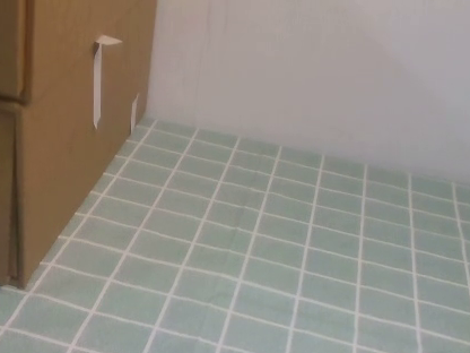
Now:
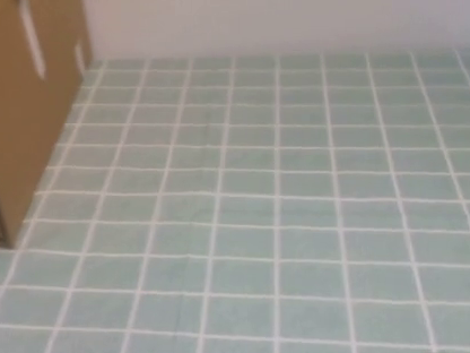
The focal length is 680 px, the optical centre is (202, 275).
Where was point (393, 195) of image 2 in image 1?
[413, 323]
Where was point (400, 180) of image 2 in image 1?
[422, 309]
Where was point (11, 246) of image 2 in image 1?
[23, 286]
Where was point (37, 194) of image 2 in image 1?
[61, 237]
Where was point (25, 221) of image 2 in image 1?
[42, 263]
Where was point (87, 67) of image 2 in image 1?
[138, 122]
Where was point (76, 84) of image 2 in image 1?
[124, 136]
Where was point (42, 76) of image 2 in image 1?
[95, 125]
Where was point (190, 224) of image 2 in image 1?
[205, 305]
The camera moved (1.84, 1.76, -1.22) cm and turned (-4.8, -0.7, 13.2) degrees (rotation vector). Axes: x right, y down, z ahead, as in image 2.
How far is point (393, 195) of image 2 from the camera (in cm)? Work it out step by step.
Match in image 1: (413, 323)
Lens distortion: small
Without the rotation = (413, 323) rotated by (4.8, 0.7, -13.2) degrees = (421, 216)
Parallax in x = 421 - 393 = 28 px
Pixels from centre = 421 - 202 = 219 px
Depth = (focal length × move right - pixels from centre × move ahead) / parallax = (680 × 1.84 - 219 × (-1.22)) / 28 = (1251.2 - (-267.18)) / 28 = 1518.38 / 28 = 54.2 cm
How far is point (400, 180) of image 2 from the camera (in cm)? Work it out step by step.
Match in image 1: (422, 309)
Lens distortion: small
Without the rotation = (422, 309) rotated by (4.8, 0.7, -13.2) degrees = (427, 200)
Parallax in x = 427 - 400 = 27 px
Pixels from centre = 427 - 202 = 225 px
Depth = (focal length × move right - pixels from centre × move ahead) / parallax = (680 × 1.84 - 225 × (-1.22)) / 27 = (1251.2 - (-274.5)) / 27 = 1525.7 / 27 = 56.5 cm
